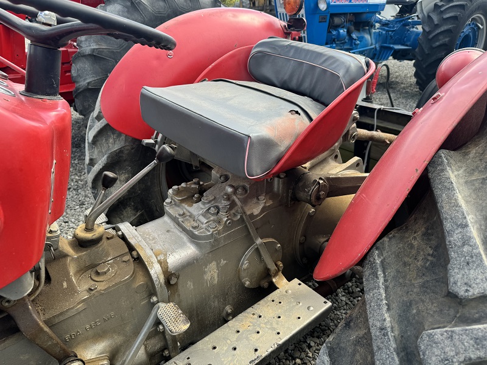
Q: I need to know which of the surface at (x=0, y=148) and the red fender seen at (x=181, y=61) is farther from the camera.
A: red fender seen at (x=181, y=61)
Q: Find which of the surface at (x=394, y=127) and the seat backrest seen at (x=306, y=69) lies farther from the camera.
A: surface at (x=394, y=127)
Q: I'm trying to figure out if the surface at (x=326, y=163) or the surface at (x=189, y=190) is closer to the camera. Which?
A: surface at (x=189, y=190)
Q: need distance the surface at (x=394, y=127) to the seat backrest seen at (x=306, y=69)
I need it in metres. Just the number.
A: 0.63
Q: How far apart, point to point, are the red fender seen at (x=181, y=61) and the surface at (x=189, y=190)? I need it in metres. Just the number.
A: 0.48
